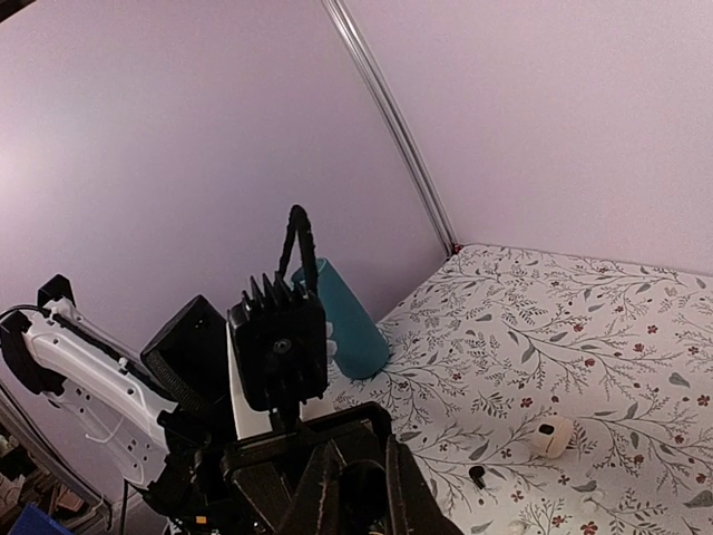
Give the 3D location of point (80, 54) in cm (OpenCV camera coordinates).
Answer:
(-50.7, -38.6, 49.1)

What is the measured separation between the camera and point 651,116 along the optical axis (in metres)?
0.388

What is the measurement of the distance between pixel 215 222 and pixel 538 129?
0.597m

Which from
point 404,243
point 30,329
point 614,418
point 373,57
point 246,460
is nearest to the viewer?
point 246,460

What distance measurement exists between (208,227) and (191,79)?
287 mm

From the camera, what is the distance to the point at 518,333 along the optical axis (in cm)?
56.3

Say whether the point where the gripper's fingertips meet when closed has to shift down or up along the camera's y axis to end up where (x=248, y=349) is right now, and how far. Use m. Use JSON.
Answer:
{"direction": "up", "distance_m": 0.022}

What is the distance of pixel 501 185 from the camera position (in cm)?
70.4

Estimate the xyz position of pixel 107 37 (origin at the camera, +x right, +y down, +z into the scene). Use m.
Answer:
(-0.465, -0.423, 0.511)

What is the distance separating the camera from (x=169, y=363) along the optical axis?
0.678 feet

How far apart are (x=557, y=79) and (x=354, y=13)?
470 mm

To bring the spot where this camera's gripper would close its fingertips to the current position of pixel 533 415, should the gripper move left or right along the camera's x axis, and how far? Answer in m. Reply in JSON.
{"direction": "right", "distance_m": 0.222}

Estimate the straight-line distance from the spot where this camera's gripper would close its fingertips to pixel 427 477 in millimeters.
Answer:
401

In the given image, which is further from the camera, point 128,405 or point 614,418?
point 614,418

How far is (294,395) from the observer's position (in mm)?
146

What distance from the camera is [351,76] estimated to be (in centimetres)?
76.9

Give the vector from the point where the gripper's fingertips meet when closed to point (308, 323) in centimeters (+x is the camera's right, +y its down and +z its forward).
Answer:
(-2.0, -3.1, 4.4)

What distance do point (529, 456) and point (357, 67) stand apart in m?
0.801

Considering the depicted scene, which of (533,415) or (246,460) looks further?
(533,415)

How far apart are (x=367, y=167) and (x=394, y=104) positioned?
0.529 feet

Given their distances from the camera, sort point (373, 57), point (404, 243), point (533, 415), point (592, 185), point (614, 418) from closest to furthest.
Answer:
point (614, 418), point (533, 415), point (592, 185), point (373, 57), point (404, 243)

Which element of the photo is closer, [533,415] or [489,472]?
[489,472]

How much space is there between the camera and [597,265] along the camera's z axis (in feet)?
1.929

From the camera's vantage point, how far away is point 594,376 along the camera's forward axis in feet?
1.372

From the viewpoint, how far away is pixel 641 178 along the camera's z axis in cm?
45.5

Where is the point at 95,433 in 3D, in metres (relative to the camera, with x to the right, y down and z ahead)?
(-0.322, 0.205, 0.357)

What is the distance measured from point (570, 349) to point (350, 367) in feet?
1.191
